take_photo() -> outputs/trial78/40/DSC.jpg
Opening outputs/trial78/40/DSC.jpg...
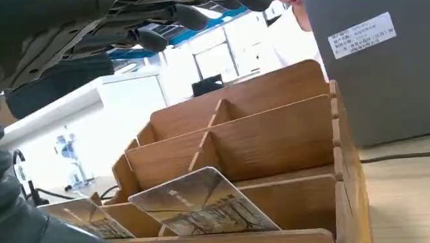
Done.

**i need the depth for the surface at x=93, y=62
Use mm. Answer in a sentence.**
The camera sees the surface at x=93, y=62 at a depth of 750 mm.

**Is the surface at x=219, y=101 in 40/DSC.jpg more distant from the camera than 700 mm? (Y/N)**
N

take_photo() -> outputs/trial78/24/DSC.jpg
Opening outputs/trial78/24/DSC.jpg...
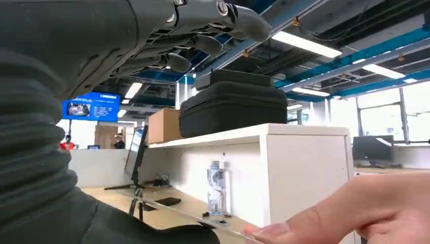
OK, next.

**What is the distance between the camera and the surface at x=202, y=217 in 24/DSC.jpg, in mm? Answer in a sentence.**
The depth of the surface at x=202, y=217 in 24/DSC.jpg is 691 mm.

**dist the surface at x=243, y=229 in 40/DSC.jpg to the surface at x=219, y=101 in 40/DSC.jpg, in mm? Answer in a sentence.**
The straight-line distance between the surface at x=243, y=229 in 40/DSC.jpg and the surface at x=219, y=101 in 40/DSC.jpg is 180 mm.

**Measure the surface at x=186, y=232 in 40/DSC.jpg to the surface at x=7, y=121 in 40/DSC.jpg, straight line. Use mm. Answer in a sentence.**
The real-world distance between the surface at x=186, y=232 in 40/DSC.jpg and the surface at x=7, y=121 in 40/DSC.jpg is approximately 924 mm.

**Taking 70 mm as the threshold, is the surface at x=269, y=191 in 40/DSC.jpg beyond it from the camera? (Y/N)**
Y

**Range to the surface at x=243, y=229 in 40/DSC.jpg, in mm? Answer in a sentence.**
The distance between the lens and the surface at x=243, y=229 in 40/DSC.jpg is 158 mm.

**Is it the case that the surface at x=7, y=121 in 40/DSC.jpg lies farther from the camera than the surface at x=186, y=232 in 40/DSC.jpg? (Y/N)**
Y

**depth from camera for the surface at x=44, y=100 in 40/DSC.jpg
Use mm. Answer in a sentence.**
The depth of the surface at x=44, y=100 in 40/DSC.jpg is 692 mm.

